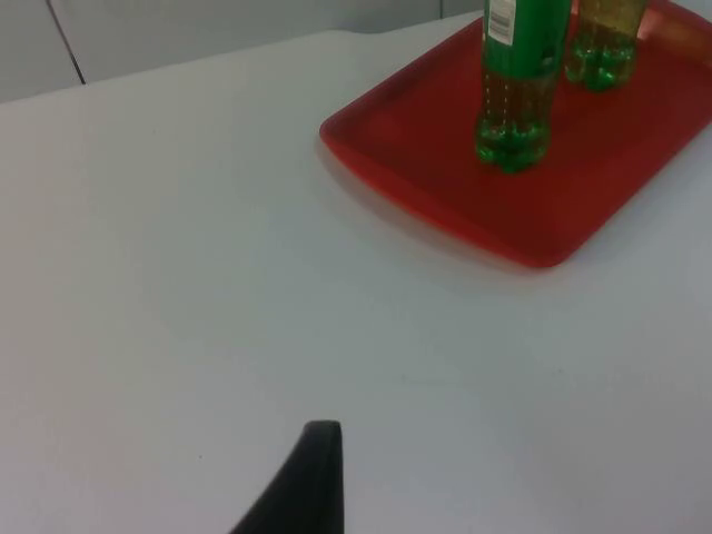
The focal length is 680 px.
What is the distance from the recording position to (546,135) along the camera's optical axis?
56.9cm

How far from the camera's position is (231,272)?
20.88 inches

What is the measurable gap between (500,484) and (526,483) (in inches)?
0.62

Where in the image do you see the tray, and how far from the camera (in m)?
(445, 167), 0.590 m

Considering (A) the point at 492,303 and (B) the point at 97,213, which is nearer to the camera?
(A) the point at 492,303

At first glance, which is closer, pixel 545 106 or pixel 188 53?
pixel 545 106

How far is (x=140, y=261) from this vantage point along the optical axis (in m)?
0.543

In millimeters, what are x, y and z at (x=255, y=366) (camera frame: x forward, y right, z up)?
(472, -73, -60)

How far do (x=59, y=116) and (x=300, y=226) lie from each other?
0.985 ft

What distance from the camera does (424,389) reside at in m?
0.452

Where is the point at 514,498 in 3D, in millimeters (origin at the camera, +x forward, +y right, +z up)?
(402, 90, -129)

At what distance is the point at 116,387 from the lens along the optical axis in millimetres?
468

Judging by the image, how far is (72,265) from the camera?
0.545 metres

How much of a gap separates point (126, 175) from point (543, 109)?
364 mm

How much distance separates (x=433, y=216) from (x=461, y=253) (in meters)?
0.036

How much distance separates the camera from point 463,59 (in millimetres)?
695

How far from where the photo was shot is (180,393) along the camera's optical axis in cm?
46.2

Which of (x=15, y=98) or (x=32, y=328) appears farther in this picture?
(x=15, y=98)
